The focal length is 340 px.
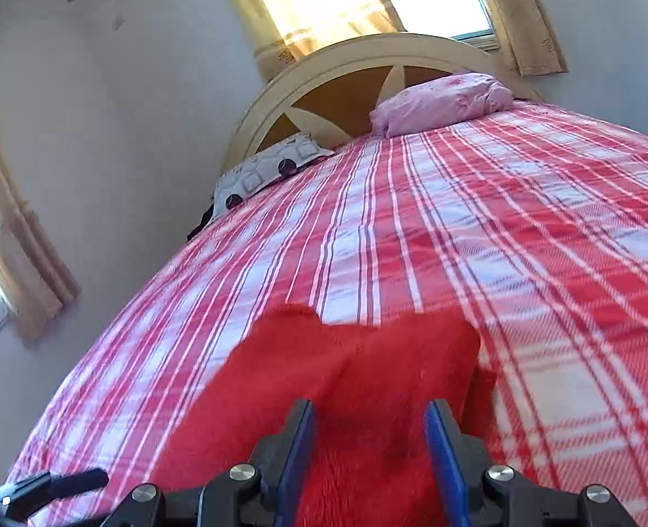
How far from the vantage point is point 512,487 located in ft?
0.186

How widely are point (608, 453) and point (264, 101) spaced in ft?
6.556

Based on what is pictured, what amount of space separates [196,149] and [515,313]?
7.255 ft

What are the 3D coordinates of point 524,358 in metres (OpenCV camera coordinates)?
(0.134, 0.060, 0.192)

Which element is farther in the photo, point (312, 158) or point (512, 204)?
point (312, 158)

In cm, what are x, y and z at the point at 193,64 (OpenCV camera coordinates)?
(-85.7, -129.5, 178.9)

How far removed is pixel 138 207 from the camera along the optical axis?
81.42 inches

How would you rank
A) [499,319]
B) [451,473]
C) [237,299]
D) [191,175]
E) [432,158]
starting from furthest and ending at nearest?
[191,175] > [432,158] > [237,299] > [499,319] > [451,473]

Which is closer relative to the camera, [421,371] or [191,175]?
[421,371]

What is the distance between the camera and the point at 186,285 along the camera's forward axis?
29.64 inches

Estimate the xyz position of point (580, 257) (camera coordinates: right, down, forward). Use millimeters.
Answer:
(241, -16, 257)

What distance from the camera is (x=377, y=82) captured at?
158.8 centimetres

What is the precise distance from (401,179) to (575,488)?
677mm

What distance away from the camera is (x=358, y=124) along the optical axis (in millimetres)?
1725

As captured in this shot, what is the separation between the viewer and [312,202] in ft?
2.824

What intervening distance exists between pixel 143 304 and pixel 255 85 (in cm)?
150.1

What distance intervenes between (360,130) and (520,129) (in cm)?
106.7

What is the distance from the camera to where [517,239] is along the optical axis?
0.332m

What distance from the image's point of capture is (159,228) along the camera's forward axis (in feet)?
7.188

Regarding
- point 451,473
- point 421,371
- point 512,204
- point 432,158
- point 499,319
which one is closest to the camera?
point 451,473

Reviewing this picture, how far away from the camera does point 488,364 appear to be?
20.3 cm

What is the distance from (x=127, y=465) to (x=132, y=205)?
2133 millimetres

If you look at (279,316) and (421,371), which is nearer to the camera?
(421,371)
